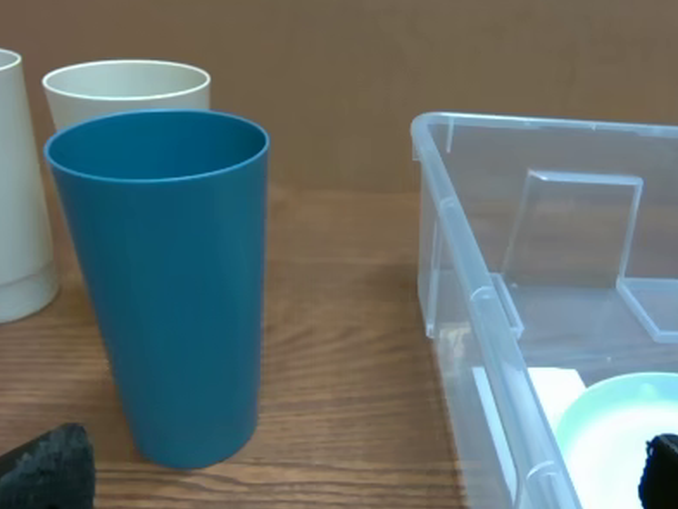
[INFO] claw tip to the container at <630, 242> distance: 42.3cm.
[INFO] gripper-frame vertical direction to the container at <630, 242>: Down.
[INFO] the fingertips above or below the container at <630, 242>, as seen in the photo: Below.
